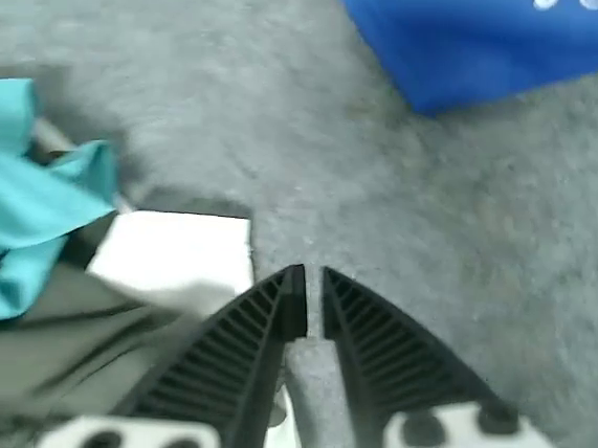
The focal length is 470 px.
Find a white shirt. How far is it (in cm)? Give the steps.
Location: (173, 254)
Endpoints: (93, 257), (252, 270)
Size in pixels = √((252 - 93)² + (270 - 257)²) = 160 px
Physical size ≈ 7.8 cm
Distance = focal length × physical size / size in pixels = 470 × 7.8 / 160 = 22.9 cm
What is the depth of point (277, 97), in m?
0.26
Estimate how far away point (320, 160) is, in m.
0.26
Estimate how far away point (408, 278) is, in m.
0.25
